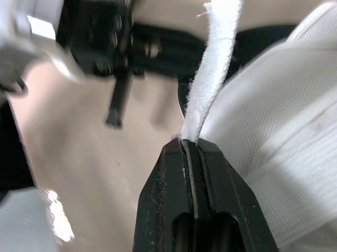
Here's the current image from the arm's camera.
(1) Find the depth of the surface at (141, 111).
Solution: 20.5 centimetres.
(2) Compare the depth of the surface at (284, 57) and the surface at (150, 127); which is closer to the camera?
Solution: The surface at (284, 57).
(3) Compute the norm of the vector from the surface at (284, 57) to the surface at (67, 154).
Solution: 23.3 centimetres.
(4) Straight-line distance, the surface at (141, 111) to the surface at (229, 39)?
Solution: 13.5 centimetres.
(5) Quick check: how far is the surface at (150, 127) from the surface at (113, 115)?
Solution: 4.2 centimetres.
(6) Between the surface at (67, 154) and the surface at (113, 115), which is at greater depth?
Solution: The surface at (67, 154).
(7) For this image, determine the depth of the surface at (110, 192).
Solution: 20.8 centimetres.
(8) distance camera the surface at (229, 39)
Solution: 8.0 centimetres.
